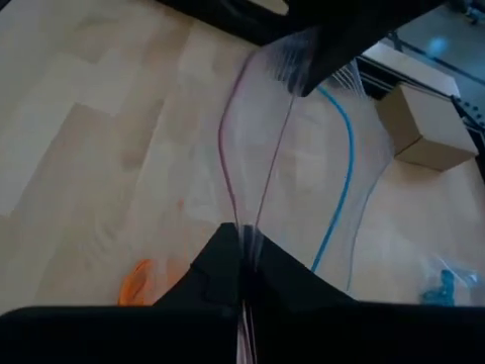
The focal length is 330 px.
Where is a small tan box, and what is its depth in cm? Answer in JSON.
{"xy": [418, 115], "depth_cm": 45.5}
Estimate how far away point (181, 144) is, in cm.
35.4
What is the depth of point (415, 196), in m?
0.446
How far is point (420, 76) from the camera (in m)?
0.614
